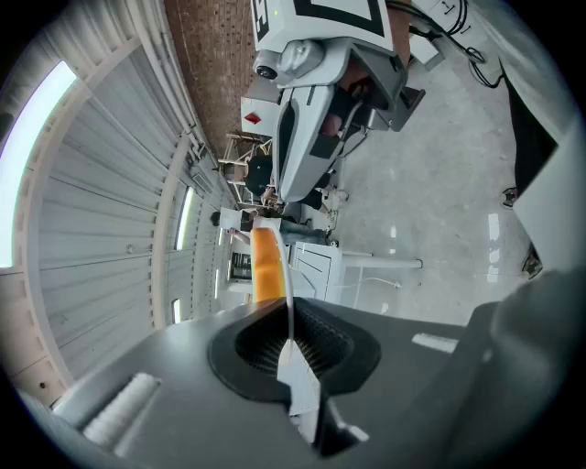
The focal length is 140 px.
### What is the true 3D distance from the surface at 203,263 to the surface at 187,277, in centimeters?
104.7 centimeters

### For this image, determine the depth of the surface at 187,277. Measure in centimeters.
308.5 centimeters

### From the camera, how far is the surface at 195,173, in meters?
2.485 meters

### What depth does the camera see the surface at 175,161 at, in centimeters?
181.6 centimeters

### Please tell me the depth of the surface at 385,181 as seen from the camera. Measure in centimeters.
116.6 centimeters

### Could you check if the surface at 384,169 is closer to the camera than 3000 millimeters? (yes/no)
yes

